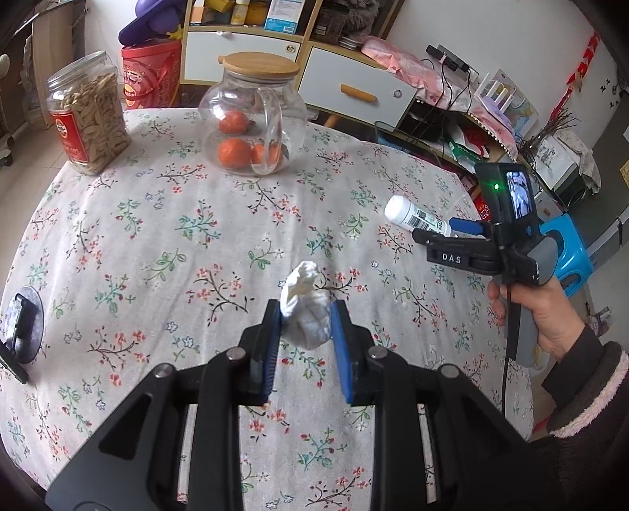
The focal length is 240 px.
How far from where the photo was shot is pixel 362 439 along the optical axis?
0.155 meters

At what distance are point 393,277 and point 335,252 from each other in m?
0.073

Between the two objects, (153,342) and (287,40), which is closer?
(153,342)

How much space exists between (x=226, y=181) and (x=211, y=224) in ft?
0.203

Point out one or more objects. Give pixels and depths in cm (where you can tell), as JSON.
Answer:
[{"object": "round disc", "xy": [20, 331]}, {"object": "floral tablecloth", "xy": [157, 236], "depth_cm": 19.9}, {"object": "crumpled white tissue", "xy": [304, 310], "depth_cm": 12.1}]

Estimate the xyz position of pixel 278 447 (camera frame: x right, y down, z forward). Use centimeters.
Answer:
(-2.0, 15.2, 13.6)

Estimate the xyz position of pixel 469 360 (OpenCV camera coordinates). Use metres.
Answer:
(0.204, 0.141, 0.225)

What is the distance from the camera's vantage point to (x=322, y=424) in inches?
6.12

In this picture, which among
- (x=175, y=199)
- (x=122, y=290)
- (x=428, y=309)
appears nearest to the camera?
(x=122, y=290)

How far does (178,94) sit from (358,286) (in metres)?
0.942

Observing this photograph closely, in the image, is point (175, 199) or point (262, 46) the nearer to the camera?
point (175, 199)

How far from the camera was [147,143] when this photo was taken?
258 mm

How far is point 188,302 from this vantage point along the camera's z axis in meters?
0.179

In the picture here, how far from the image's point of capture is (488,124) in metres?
0.688

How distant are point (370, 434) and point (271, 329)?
0.537 feet

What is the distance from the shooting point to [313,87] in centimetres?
63.8

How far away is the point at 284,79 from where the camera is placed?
0.649 ft

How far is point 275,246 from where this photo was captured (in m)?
0.232
